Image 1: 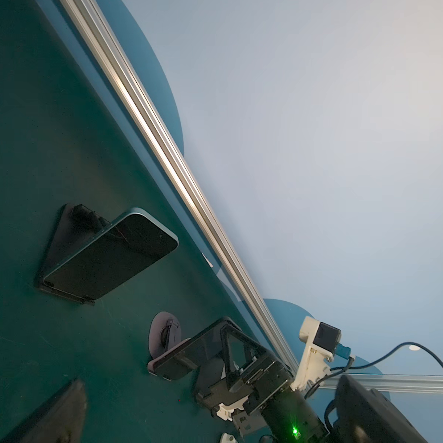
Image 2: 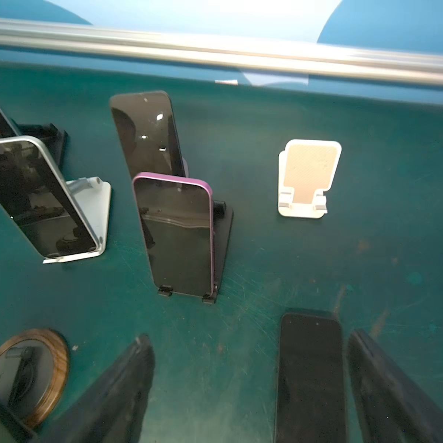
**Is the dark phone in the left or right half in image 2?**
right

